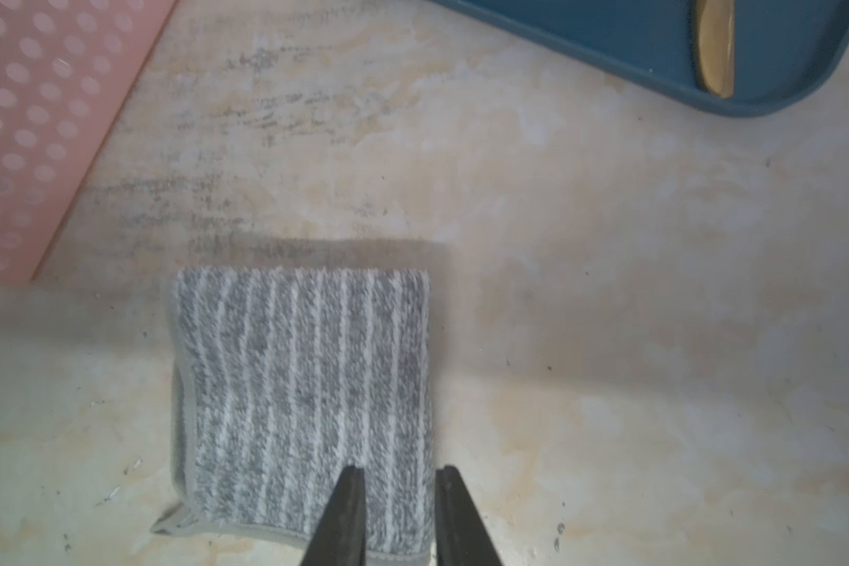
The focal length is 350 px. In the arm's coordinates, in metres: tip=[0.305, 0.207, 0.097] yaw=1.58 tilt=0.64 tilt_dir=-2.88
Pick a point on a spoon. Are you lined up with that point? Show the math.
Spoon: pixel (714, 25)
Where the gripper would land if lowered straight down: (444, 401)
Offset right in the picture ≈ 0.136 m
Offset up in the picture ≈ 0.172 m
Picture right, in the arm's axes = (cos(yaw), sin(yaw)) = (cos(1.58), sin(1.58)) = (-0.009, 1.000)
Picture up, in the arm's axes = (-sin(yaw), cos(yaw)) = (-1.000, -0.009)
Move = offset right × picture right + offset up × picture up = 0.136 × (-0.009, 1.000) + 0.172 × (-1.000, -0.009) = (-0.173, 0.134) m
Goal = tip + move = (0.305, 0.207) + (-0.173, 0.134) = (0.132, 0.341) m
Length of the move = √((-0.173)² + 0.134²) = 0.219 m
Lined up (within 0.02 m)? 0.219 ≥ 0.02, so no
